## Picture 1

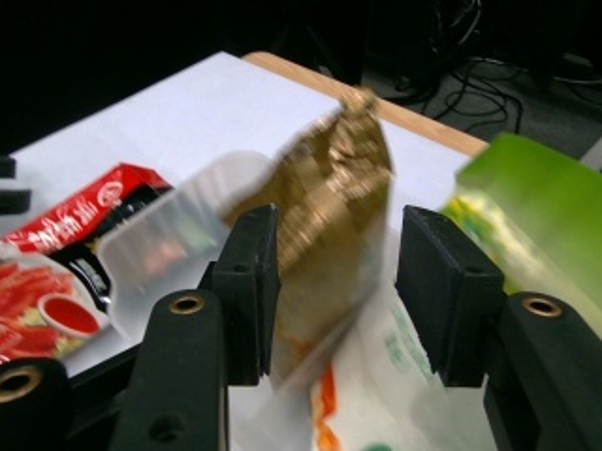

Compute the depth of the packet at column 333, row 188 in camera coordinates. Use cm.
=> 15.2
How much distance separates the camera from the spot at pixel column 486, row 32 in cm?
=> 166.8
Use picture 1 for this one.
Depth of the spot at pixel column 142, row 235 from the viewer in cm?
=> 26.7
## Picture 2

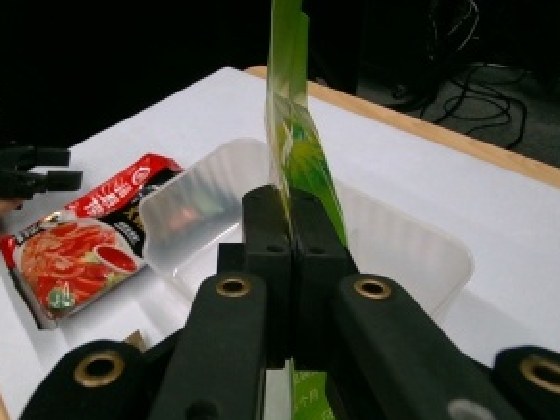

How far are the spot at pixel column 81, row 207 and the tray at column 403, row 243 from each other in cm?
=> 34.0
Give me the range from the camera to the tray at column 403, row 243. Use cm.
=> 31.3
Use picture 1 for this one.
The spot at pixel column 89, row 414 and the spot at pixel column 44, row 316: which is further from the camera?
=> spot at pixel column 44, row 316
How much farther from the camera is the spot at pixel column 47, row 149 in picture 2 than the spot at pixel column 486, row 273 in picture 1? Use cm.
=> 42.1
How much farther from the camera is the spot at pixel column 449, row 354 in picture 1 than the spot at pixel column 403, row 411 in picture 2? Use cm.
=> 2.8
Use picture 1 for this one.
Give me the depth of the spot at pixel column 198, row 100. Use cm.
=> 51.8
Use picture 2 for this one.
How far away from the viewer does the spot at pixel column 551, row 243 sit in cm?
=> 38.4
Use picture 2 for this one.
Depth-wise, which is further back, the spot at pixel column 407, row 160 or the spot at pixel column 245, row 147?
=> spot at pixel column 407, row 160
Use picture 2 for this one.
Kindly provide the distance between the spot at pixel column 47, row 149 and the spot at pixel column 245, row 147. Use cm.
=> 27.8
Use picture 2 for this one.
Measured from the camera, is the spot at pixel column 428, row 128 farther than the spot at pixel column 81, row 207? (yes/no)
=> Yes.
